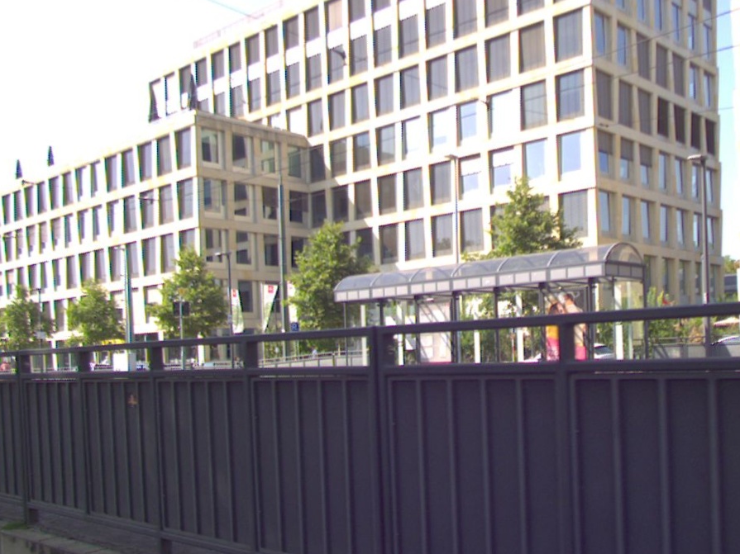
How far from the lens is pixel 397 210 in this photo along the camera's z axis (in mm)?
63414

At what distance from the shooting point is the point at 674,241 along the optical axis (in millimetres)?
59109

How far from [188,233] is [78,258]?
17.7 meters

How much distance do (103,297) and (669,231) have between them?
41.2 meters

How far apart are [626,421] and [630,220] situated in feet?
145

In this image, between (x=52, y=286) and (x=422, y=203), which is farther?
(x=52, y=286)

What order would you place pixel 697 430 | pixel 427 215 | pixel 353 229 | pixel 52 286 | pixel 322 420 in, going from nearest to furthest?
1. pixel 697 430
2. pixel 322 420
3. pixel 427 215
4. pixel 353 229
5. pixel 52 286

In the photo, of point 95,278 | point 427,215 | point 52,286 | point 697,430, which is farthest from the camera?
point 52,286

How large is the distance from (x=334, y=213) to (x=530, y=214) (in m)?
36.5

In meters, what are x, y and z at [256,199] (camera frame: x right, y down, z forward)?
(-8.89, -5.90, 67.41)

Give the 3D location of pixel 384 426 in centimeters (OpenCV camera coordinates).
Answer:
(31, 292, 1635)

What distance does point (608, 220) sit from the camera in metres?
53.1

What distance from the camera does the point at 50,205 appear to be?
81292 millimetres

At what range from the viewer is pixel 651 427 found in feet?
43.3

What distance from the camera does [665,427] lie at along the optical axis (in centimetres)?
1294

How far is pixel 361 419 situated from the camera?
1795 cm

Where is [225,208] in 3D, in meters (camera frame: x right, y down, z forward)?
(-11.03, -5.03, 65.38)

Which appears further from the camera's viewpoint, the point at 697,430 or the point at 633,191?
the point at 633,191

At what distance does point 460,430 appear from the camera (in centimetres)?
1492

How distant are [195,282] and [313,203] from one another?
21.3m

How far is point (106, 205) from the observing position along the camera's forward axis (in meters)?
72.9

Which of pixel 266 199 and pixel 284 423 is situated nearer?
pixel 284 423

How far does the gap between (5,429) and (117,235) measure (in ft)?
228
